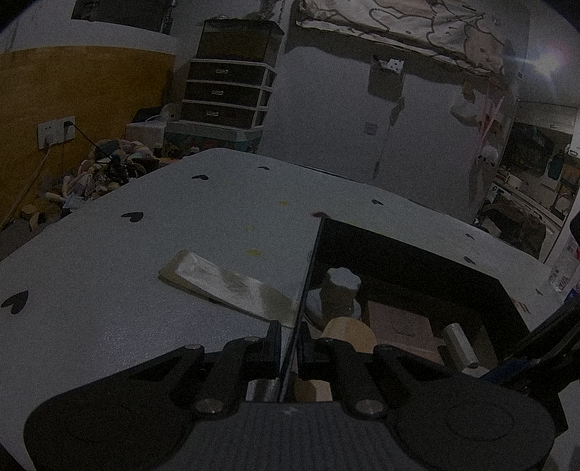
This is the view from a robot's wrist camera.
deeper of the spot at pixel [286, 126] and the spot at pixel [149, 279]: The spot at pixel [286, 126].
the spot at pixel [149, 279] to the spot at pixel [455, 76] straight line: 1311 millimeters.
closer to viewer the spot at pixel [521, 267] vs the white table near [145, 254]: The white table near [145, 254].
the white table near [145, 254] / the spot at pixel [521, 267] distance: 753 millimeters.
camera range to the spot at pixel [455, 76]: 790 millimeters.
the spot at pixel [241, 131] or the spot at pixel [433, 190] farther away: The spot at pixel [433, 190].
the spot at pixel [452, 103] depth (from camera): 864 millimeters.
